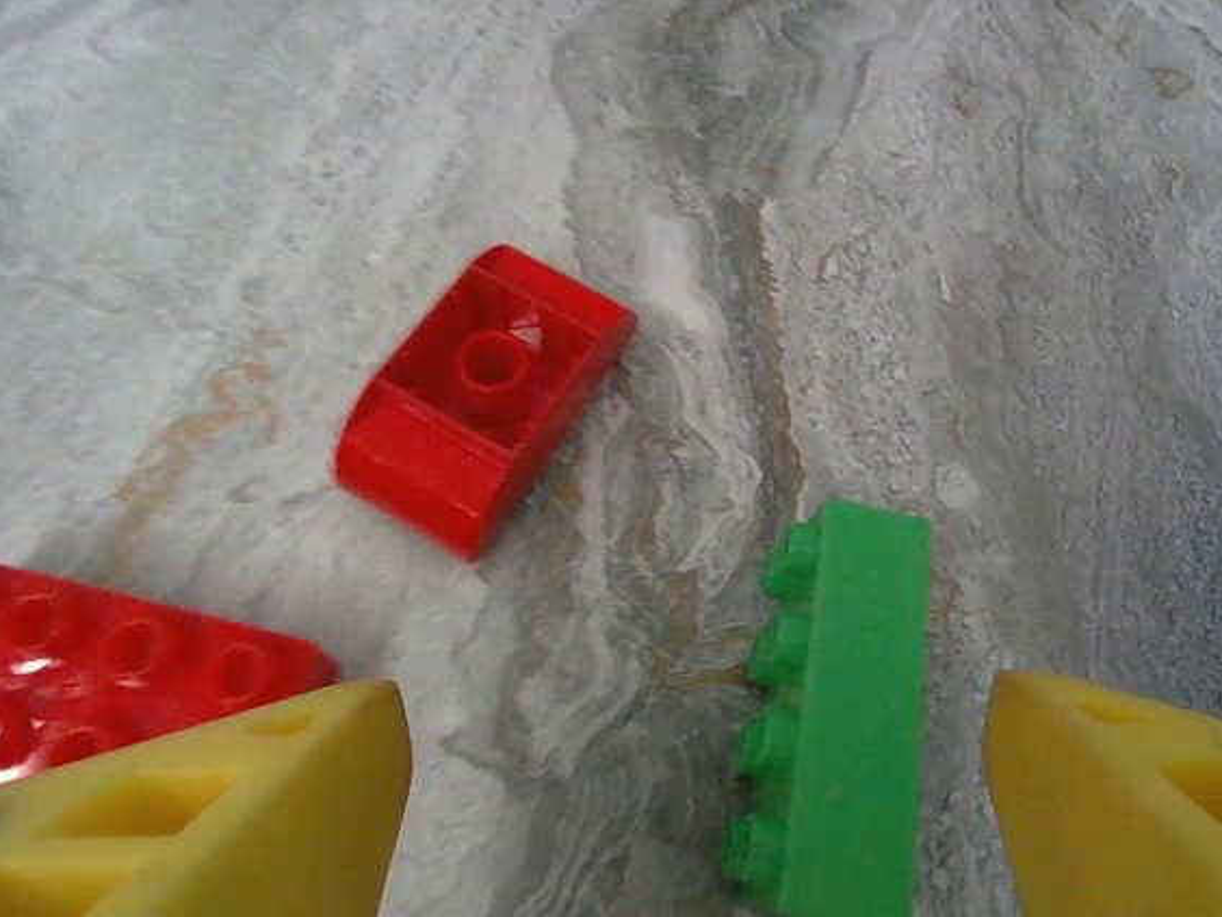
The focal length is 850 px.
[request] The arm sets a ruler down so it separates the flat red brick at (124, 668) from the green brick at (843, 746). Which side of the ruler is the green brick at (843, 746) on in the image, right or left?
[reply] right
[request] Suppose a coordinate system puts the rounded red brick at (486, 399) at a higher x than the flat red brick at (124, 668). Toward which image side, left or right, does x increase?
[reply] right
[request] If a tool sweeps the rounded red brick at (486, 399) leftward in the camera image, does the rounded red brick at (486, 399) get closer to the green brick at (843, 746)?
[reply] no
